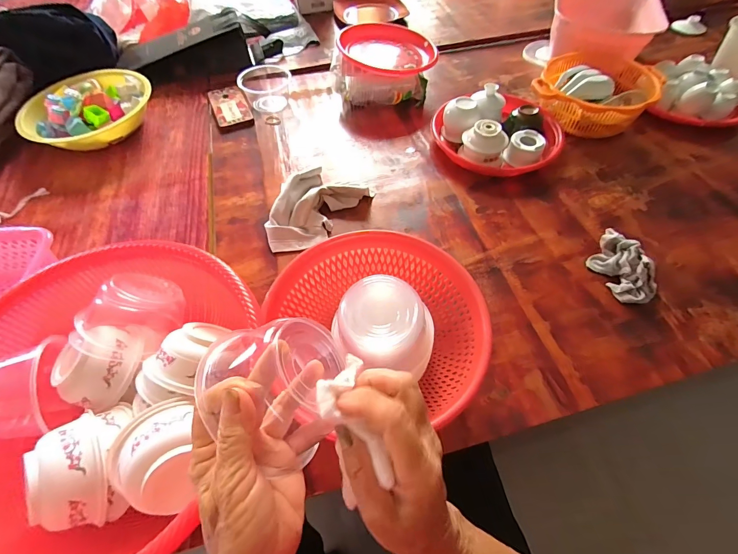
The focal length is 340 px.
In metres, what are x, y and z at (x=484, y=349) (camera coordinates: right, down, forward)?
(0.125, 0.079, 0.372)

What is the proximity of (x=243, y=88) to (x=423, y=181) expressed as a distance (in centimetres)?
46.6

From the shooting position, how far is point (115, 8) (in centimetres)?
90.6

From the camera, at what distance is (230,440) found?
0.211m

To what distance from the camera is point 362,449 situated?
0.706ft

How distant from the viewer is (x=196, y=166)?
68.4cm

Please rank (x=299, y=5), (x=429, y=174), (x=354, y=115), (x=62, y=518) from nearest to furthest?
1. (x=62, y=518)
2. (x=429, y=174)
3. (x=354, y=115)
4. (x=299, y=5)

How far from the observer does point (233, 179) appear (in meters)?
0.666

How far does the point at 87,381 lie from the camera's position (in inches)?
15.03

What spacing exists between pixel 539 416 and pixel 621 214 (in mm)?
391

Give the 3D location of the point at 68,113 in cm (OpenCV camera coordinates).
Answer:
(-58.9, -31.9, 66.9)

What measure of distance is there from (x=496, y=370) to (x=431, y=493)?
0.284 m

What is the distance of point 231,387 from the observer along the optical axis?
219 millimetres

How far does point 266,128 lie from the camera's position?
73.9 cm

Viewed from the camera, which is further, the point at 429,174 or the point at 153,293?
the point at 429,174

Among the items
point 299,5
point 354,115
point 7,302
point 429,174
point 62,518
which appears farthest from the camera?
point 299,5

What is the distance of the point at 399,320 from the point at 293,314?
164 mm

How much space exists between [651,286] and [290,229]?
0.557 m

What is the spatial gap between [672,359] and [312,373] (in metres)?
0.486

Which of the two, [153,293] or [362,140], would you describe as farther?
[362,140]

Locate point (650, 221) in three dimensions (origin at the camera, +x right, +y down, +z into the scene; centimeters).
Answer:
(48.3, -9.6, 58.8)

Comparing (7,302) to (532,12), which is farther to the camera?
(532,12)

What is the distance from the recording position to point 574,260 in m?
0.542
